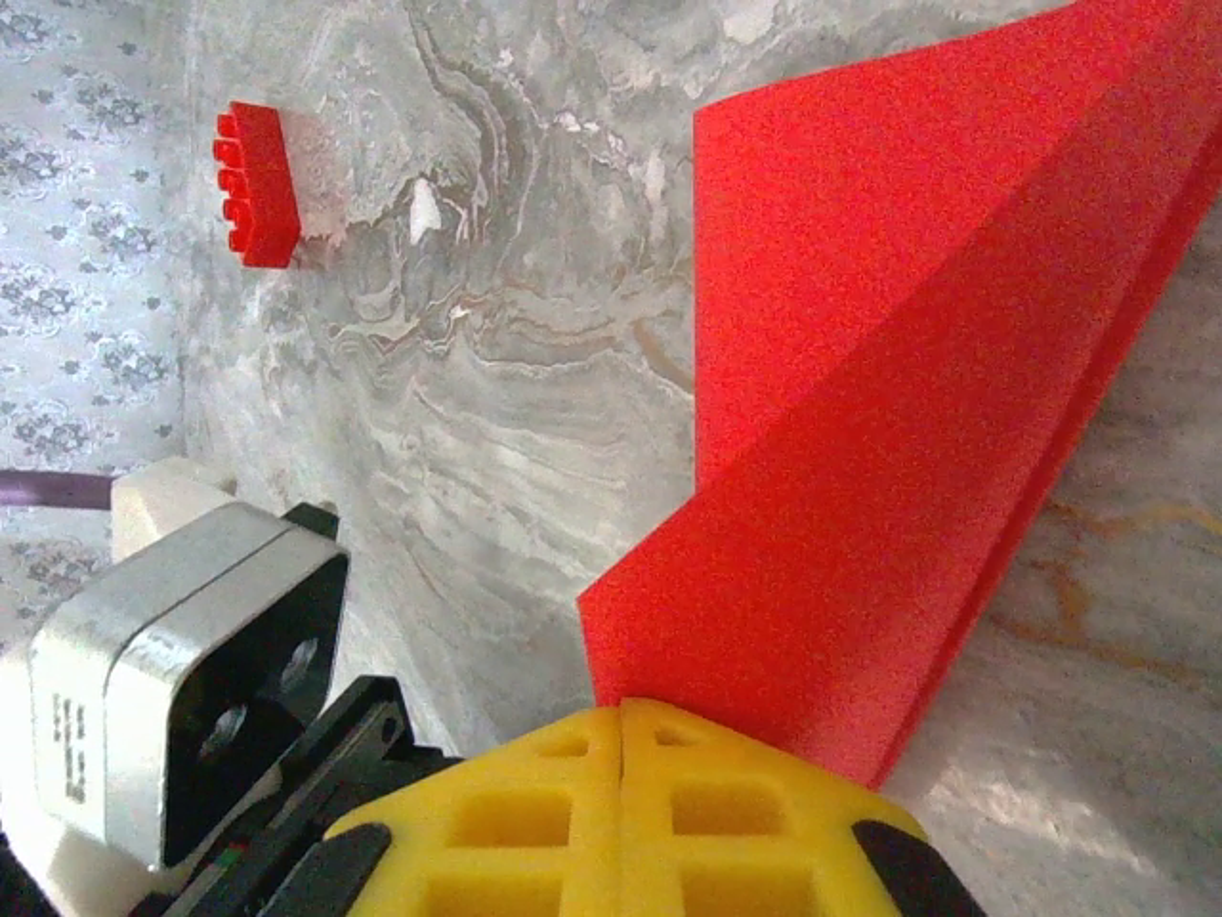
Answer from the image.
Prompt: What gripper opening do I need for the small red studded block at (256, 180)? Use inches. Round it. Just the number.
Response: 1

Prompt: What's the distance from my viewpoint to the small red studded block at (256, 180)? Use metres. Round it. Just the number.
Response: 0.31

